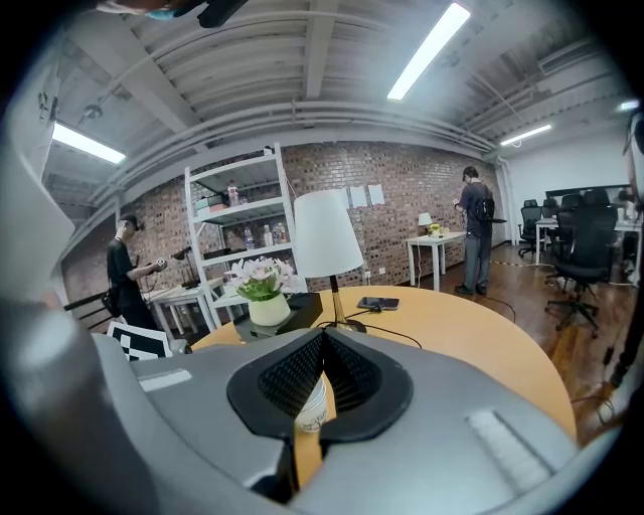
What's the length of the vector from the surface at (355, 179) to the surface at (264, 126)? I need it in centimeters. Roughly is fine. Write numbers in words.

one hundred thirty-eight centimetres

distance from camera to the surface at (214, 205)? I need it in centimeters. Roughly is fine. Write numbers in words.

one hundred eighteen centimetres

Say the depth of the surface at (381, 238). I need it in centimeters. Roughly is fine. Write numbers in words.

two hundred eight centimetres

Measured from the camera, is the surface at (415, 310) farther than the surface at (264, 126)?

no

Could you tell me how far apart the surface at (214, 205) and the surface at (330, 130) really are? I need it in centimeters. Roughly is fine. Write numbers in words.

one hundred eighty-five centimetres

For this image, determine the depth of the surface at (330, 130). I need it in centimeters. Roughly is fine. Write numbers in words.

one hundred eighty-three centimetres

Along the viewing direction, how far away is the surface at (355, 179)? I need it in centimeters. Roughly is fine. Write numbers in words.

one hundred ninety-six centimetres

